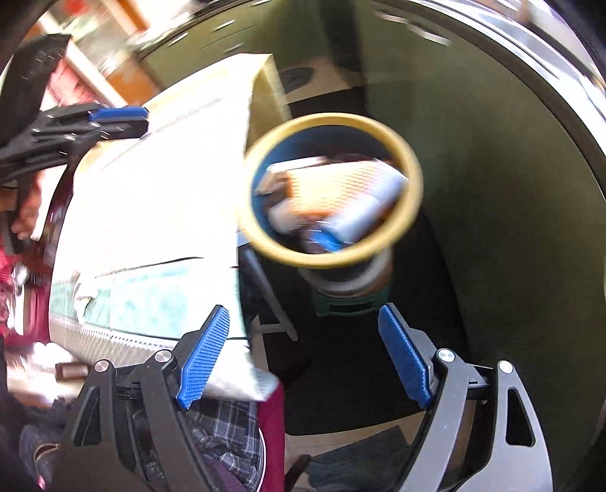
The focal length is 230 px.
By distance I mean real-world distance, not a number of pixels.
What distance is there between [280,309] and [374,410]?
0.52 meters

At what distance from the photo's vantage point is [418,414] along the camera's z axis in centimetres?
62.8

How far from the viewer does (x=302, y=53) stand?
1.35 meters

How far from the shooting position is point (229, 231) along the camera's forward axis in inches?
10.04

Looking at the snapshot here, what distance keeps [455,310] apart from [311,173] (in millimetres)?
745

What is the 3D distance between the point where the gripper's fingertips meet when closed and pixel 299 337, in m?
0.75

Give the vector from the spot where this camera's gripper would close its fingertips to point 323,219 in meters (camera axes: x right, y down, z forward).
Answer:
(0.026, -0.073, 0.147)

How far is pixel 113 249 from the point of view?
0.884 feet

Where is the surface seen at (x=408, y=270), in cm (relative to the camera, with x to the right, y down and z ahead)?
(38.8, 7.2, 77.9)

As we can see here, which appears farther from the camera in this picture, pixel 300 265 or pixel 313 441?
pixel 313 441

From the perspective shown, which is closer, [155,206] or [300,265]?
[300,265]

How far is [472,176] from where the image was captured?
413 millimetres

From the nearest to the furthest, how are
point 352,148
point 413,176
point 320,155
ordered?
point 413,176 → point 352,148 → point 320,155

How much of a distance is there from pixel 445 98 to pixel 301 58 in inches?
62.09

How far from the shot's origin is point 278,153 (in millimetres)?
334

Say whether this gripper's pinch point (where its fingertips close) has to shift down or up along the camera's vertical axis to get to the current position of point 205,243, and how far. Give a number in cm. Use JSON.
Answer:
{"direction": "up", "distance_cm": 4.3}

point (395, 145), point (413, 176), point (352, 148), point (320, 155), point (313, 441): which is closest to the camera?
point (413, 176)

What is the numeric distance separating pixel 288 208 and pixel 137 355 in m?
0.27

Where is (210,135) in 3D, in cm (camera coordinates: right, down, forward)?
(-12.8, -16.3, 28.5)

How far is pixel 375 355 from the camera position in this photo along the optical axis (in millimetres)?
734

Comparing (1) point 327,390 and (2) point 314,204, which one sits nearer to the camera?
(2) point 314,204

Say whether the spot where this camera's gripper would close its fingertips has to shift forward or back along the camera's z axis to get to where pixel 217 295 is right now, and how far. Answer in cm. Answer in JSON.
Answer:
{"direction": "forward", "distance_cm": 9.0}

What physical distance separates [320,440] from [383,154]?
3.138ft

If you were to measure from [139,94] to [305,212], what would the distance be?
1.70 m

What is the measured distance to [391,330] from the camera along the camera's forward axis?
3.78 inches

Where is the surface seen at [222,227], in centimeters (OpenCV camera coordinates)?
(-8.6, -2.5, 24.8)

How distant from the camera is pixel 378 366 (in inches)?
28.28
